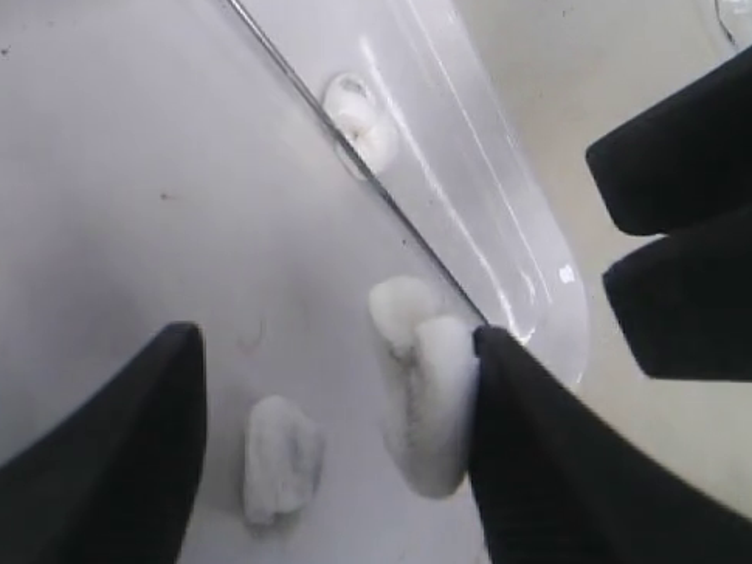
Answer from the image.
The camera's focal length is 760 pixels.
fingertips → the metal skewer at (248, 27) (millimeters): 111
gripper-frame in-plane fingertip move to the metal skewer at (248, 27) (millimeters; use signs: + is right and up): (-24, 37)
